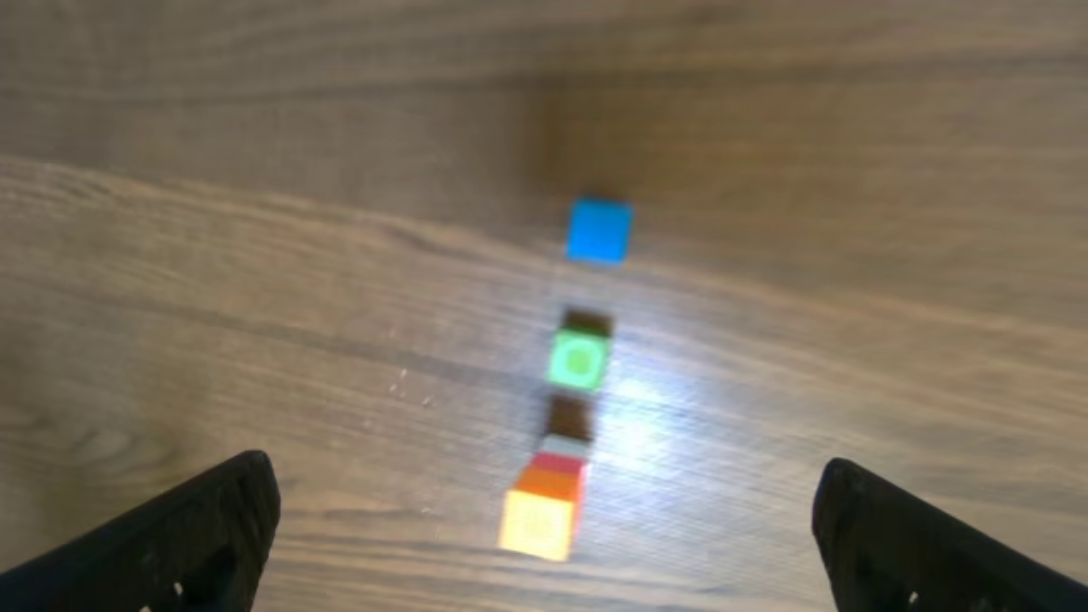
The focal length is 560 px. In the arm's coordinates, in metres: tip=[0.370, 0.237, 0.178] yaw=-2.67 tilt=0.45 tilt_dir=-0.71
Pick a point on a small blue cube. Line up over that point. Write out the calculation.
Small blue cube: at (595, 240)
Going straight down, the gripper lands at: (609, 351)
Offset right in the picture ≈ -0.009 m
Offset up in the picture ≈ 0.051 m
Picture right, in the arm's axes = (cos(yaw), sin(yaw)) = (cos(-2.67), sin(-2.67)) = (-0.891, -0.454)
Picture up, in the arm's axes = (-sin(yaw), cos(yaw)) = (0.454, -0.891)
Move = offset right × picture right + offset up × picture up = -0.009 × (-0.891, -0.454) + 0.051 × (0.454, -0.891) = (0.031, -0.041) m
New position = tip + move = (0.370, 0.237) + (0.031, -0.041) = (0.401, 0.196) m
Distance to move = √(0.031² + (-0.041)²) = 0.051 m
Already lined up (within 0.02 m)? 0.051 ≥ 0.02, so no
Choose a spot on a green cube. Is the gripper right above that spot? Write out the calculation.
Green cube: at (580, 351)
Going straight down, the gripper lands at: (609, 351)
Offset right in the picture ≈ -0.013 m
Offset up in the picture ≈ 0.000 m
Picture right, in the arm's axes = (cos(yaw), sin(yaw)) = (cos(-2.67), sin(-2.67)) = (-0.891, -0.454)
Picture up, in the arm's axes = (-sin(yaw), cos(yaw)) = (0.454, -0.891)
Move = offset right × picture right + offset up × picture up = -0.013 × (-0.891, -0.454) + 0.000 × (0.454, -0.891) = (0.012, 0.006) m
New position = tip + move = (0.370, 0.237) + (0.012, 0.006) = (0.382, 0.243) m
Distance to move = √(0.012² + 0.006²) = 0.013 m
Lined up (within 0.02 m)? 0.013 < 0.02, so yes
